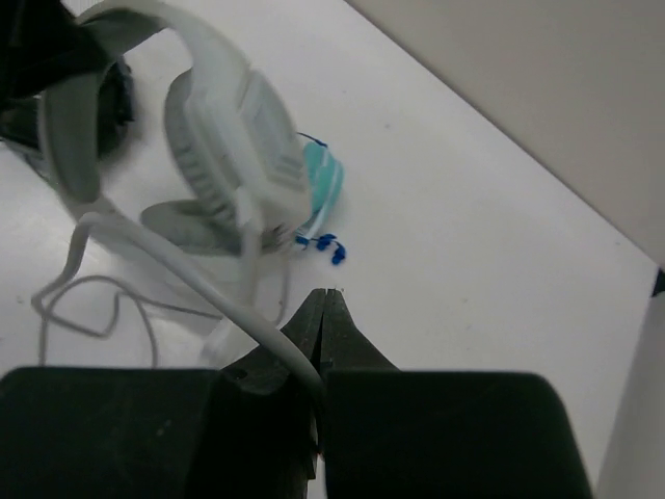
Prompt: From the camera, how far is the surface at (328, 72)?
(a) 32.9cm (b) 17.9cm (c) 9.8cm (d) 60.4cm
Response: d

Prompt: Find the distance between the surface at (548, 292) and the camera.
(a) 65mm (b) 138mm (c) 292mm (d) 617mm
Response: d

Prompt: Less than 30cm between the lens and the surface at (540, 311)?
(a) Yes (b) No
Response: b

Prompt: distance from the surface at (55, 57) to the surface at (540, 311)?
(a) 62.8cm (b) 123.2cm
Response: a

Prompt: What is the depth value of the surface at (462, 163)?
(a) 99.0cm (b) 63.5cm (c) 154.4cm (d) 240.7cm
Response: b

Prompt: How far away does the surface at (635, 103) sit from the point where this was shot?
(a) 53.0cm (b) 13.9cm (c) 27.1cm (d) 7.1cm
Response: a

